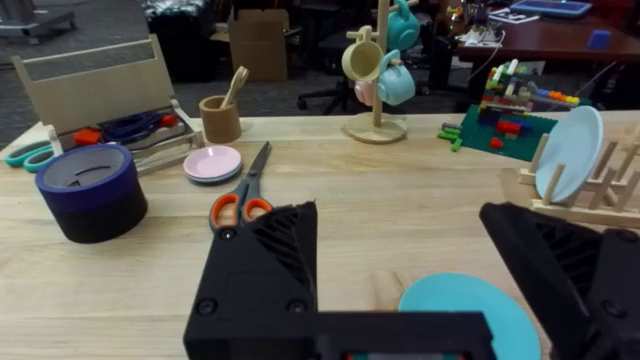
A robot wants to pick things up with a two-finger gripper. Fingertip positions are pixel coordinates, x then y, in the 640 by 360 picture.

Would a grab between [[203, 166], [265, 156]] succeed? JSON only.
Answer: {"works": false, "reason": "finger_hits_object"}

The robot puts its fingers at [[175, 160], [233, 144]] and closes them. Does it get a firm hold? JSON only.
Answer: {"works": false, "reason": "slips"}

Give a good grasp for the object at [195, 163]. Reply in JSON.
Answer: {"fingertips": [[181, 175], [245, 163]]}

